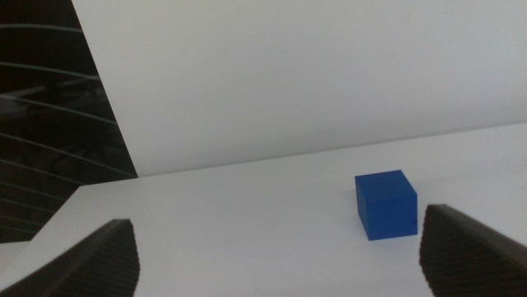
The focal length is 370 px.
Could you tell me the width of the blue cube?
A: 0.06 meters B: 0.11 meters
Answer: A: 0.06 meters
